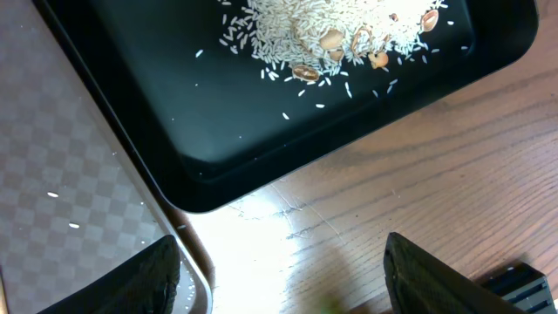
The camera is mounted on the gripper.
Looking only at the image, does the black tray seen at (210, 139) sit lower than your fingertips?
no
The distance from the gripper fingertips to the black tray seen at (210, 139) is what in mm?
approximately 140 millimeters
